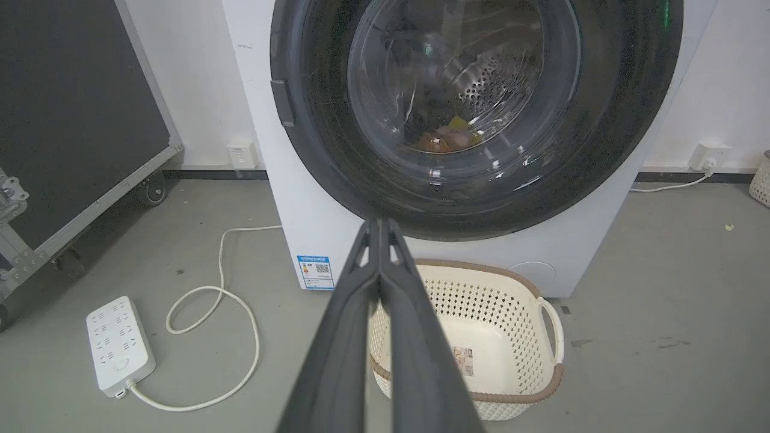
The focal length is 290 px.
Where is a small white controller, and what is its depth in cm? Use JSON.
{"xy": [124, 359], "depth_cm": 56.6}
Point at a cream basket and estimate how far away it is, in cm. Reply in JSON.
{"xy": [490, 305], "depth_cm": 59.9}
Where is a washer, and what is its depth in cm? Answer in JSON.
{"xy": [458, 116], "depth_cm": 45.5}
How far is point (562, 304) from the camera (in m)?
0.67
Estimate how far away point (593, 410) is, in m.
0.49
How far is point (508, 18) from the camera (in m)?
0.37
